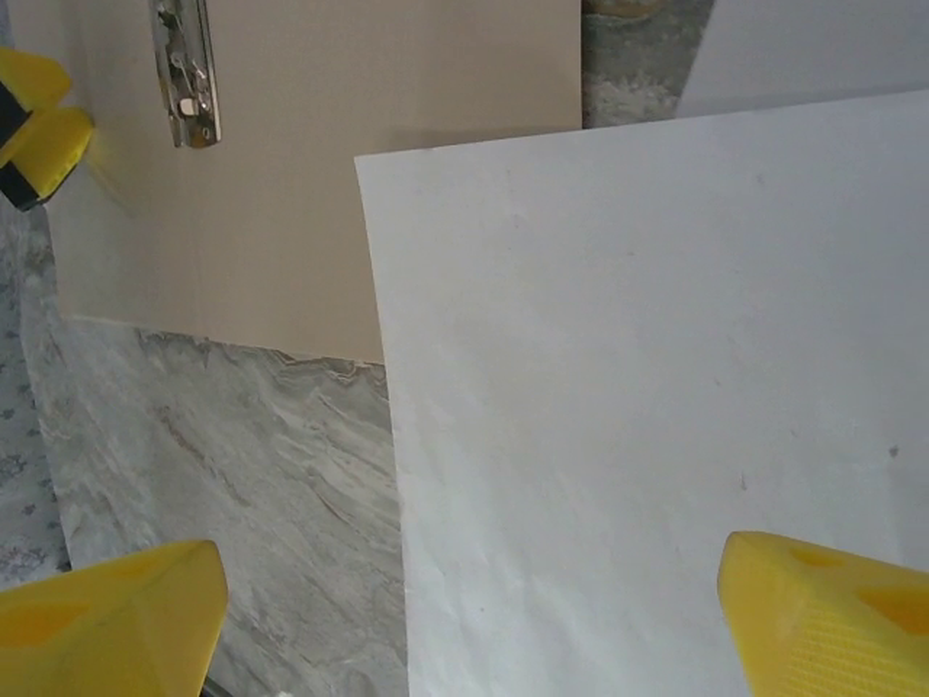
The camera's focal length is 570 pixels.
Prompt: Shift needed to aim at the thin white paper sheet near 656,327, excluding any forward motion?
Response: 5.6 centimetres to the right; 0.6 centimetres up.

Prompt: how much up/down does the arm need to go, in the tool frame, to face the metal clip near 185,22 straight on
Response: 10.1 centimetres up.

Prompt: how far forward must the claw go to be level with the thin white paper sheet near 656,327
Response: Approximately 8.5 centimetres.

Prompt: Do I correct left or right to get aligned with the metal clip near 185,22?
Response: Left.

